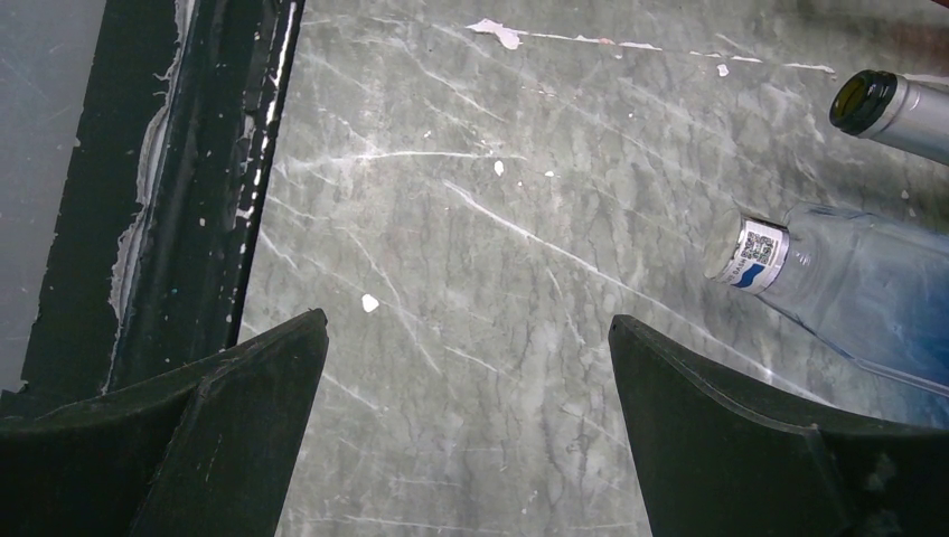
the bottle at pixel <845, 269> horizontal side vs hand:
Right.
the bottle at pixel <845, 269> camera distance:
190 mm.
